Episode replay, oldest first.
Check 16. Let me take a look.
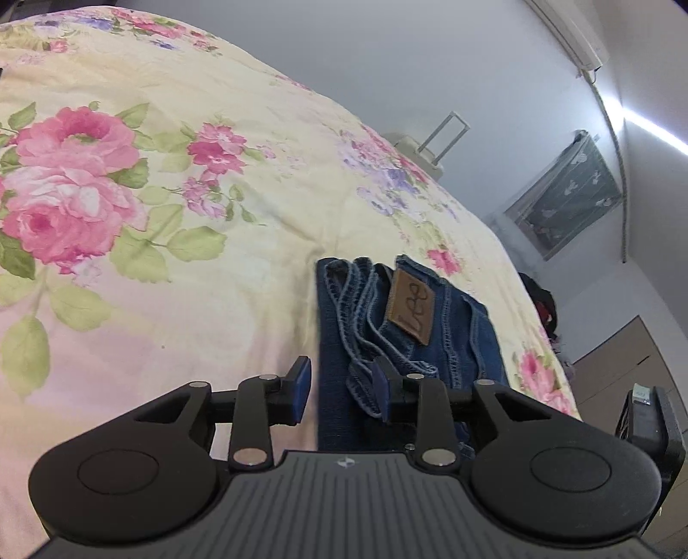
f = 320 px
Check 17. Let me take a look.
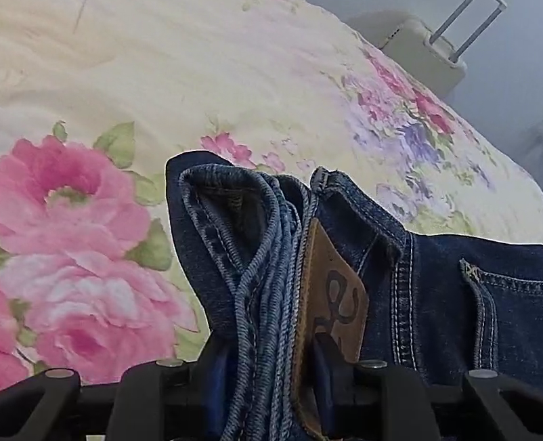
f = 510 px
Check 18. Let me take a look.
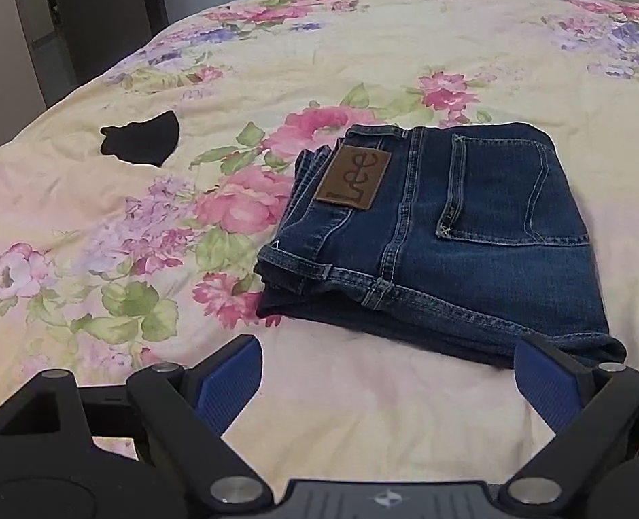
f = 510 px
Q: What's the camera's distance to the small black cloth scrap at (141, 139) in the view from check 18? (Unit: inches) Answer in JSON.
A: {"estimate_in": 25.3}
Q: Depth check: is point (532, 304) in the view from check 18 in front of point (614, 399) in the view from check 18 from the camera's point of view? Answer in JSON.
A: {"estimate": false}
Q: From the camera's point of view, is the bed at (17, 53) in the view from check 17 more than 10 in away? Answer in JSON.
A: {"estimate": true}
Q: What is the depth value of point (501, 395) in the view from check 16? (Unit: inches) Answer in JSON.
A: {"estimate_in": 3.4}
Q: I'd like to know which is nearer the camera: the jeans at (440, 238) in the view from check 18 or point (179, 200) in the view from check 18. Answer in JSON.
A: {"estimate": "jeans at (440, 238) in the view from check 18"}
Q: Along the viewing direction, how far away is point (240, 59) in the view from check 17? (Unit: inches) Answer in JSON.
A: {"estimate_in": 26.9}
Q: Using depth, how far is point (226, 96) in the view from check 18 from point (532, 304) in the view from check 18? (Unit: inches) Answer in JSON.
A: {"estimate_in": 21.4}
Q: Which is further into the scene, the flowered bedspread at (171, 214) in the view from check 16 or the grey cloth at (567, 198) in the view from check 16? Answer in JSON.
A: {"estimate": "grey cloth"}
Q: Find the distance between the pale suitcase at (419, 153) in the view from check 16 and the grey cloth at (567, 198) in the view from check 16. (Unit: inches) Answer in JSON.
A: {"estimate_in": 58.6}
